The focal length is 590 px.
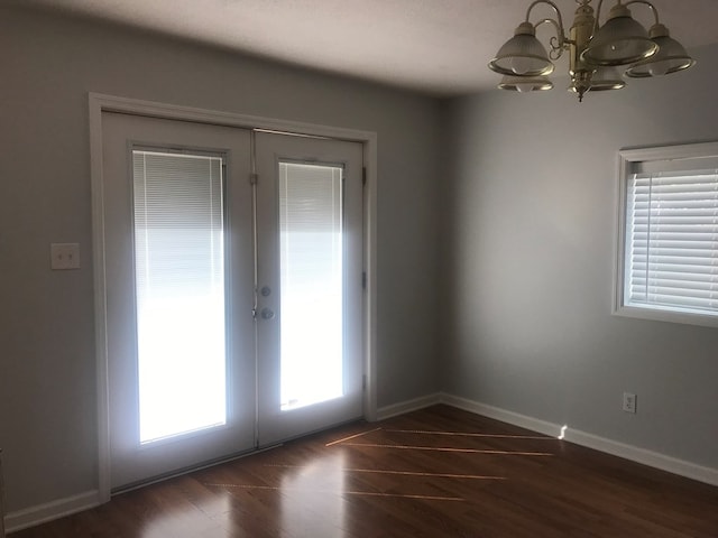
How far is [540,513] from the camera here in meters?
2.95

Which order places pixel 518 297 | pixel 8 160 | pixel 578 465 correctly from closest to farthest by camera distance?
1. pixel 8 160
2. pixel 578 465
3. pixel 518 297

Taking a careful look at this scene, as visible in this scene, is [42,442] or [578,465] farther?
[578,465]

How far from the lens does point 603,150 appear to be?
144 inches

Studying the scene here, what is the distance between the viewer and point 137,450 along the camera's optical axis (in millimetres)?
3150

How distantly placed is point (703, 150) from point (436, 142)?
1914 mm

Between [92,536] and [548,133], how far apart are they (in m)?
3.49

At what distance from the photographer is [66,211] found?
9.32ft

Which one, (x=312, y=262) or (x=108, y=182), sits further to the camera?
(x=312, y=262)

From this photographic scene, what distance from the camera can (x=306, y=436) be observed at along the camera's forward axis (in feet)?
12.9

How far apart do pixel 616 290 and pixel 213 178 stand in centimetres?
251

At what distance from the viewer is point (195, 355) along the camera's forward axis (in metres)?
3.35

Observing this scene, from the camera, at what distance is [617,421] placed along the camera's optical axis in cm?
367

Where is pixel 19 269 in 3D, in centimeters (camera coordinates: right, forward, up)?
(-156, 272, 0)

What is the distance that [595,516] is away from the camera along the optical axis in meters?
2.93

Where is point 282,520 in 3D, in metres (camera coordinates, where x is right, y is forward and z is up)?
(-0.37, 2.86, -1.22)

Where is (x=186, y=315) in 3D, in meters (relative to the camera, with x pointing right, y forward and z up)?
(-0.96, 3.30, -0.26)

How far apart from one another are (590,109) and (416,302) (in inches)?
71.6

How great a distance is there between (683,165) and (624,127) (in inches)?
16.4

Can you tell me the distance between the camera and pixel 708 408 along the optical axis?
328 cm

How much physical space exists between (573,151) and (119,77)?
8.95 feet

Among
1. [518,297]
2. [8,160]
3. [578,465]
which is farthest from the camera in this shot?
[518,297]

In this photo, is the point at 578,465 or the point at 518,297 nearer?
the point at 578,465
